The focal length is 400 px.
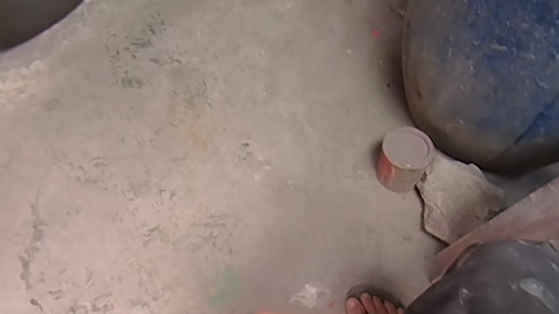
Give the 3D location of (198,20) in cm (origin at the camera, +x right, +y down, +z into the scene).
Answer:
(-23.7, -40.3, 118.9)

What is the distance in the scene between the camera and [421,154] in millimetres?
820

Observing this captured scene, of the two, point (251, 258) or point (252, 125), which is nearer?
point (251, 258)

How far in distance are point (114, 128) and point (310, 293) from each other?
614 millimetres

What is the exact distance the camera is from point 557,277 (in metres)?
0.326

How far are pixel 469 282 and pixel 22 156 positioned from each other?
1012 millimetres

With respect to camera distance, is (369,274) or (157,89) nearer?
(369,274)

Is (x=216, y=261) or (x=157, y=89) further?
(x=157, y=89)

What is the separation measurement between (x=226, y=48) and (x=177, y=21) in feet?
0.597

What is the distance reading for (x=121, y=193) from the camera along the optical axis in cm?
92.9

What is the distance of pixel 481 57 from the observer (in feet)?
2.028

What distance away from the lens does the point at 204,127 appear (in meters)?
1.008

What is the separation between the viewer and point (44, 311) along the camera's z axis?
80.7 cm

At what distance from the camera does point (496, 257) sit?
0.355 m

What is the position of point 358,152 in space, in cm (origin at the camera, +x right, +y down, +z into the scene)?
(18.6, -1.1, 95.4)

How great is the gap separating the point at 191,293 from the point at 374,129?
555mm

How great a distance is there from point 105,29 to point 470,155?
1.032 metres

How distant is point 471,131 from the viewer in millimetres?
748

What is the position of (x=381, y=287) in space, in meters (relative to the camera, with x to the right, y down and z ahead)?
(0.203, 0.259, 0.800)

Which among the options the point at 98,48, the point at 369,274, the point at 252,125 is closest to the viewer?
the point at 369,274

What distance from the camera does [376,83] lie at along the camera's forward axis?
103.7 cm

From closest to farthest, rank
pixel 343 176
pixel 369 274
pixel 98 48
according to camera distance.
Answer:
1. pixel 369 274
2. pixel 343 176
3. pixel 98 48

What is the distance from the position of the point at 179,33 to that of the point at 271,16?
10.75 inches
